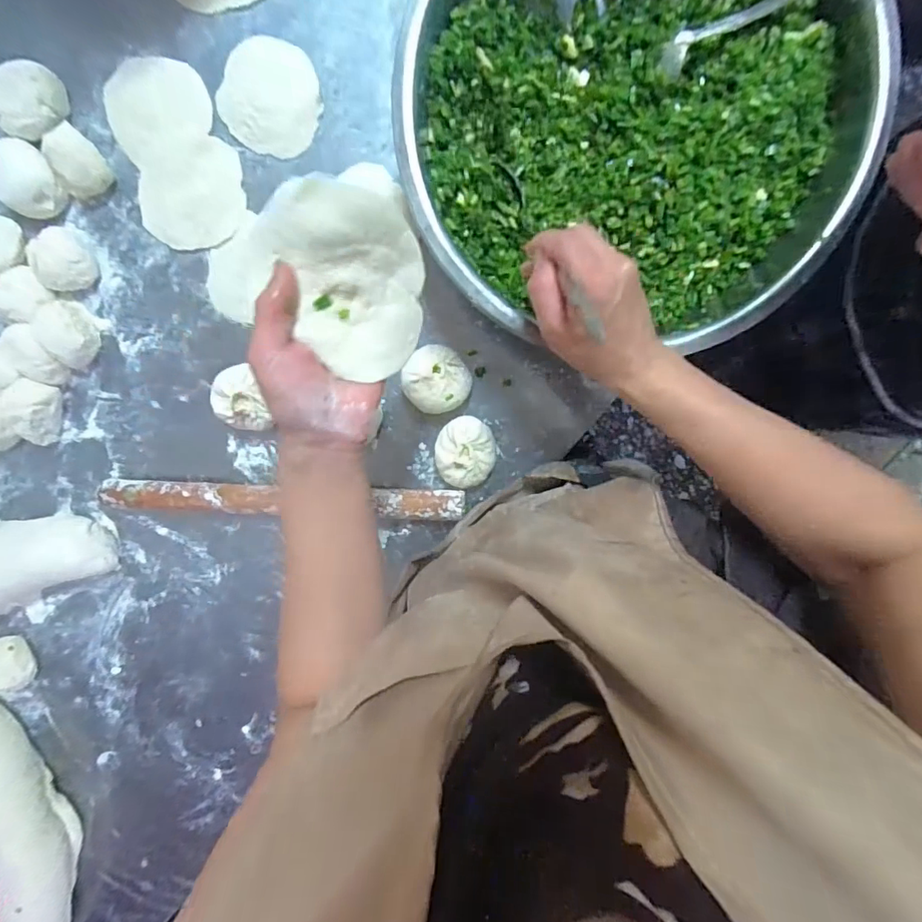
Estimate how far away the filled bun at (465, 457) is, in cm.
52.8
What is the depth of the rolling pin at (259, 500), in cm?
54.6
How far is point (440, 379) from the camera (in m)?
0.496
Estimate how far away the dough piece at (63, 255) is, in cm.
51.6
